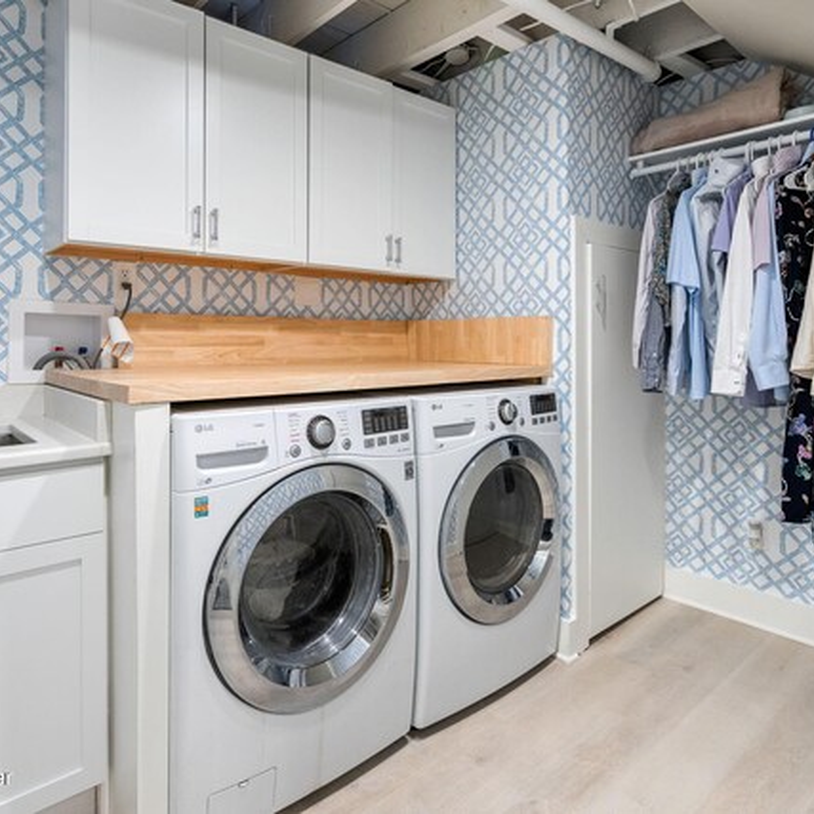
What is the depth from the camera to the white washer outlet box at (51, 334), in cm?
201.6
